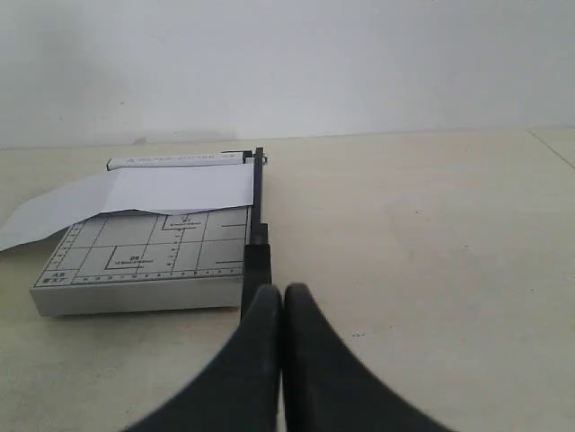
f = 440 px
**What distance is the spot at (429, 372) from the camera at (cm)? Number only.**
33.4

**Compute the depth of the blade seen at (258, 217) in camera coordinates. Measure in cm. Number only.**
44.4

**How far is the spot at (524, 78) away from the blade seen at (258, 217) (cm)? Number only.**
46.7

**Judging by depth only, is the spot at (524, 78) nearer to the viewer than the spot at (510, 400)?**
No

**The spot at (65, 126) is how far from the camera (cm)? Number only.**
69.3

